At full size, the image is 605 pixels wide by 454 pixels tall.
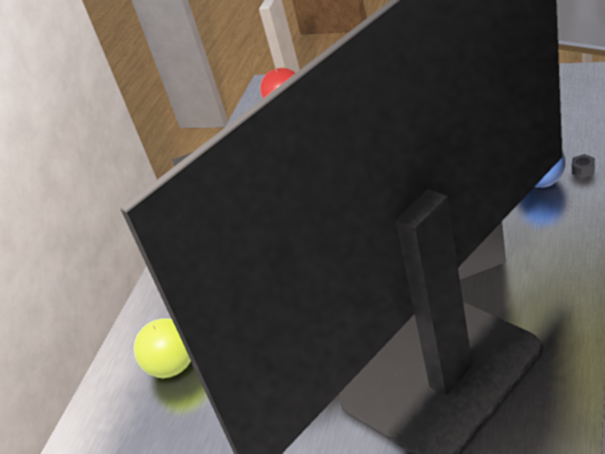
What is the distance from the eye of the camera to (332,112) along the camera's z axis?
76.8cm

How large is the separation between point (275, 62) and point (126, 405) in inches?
68.14

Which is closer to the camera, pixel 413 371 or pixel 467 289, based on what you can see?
pixel 413 371

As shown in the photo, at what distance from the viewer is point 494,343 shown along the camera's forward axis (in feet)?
3.58

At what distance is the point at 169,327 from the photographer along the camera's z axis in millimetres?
1155

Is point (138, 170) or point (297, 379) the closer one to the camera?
point (297, 379)

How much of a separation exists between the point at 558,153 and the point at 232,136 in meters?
0.57

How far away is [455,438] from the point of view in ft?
3.29

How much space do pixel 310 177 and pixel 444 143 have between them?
0.668 ft

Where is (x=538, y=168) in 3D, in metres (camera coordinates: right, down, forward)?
(0.291, -0.072, 1.091)

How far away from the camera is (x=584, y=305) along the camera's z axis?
1120 mm

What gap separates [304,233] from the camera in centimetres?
79.6

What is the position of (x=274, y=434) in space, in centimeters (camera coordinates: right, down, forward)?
(-2.7, 20.3, 86.4)

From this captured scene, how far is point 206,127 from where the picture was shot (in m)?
3.34

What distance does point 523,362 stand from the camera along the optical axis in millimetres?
1061

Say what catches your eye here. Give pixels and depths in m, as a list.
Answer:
- nut (583, 165): 1.293 m

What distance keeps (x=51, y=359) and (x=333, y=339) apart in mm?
957

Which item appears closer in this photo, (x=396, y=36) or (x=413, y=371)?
(x=396, y=36)
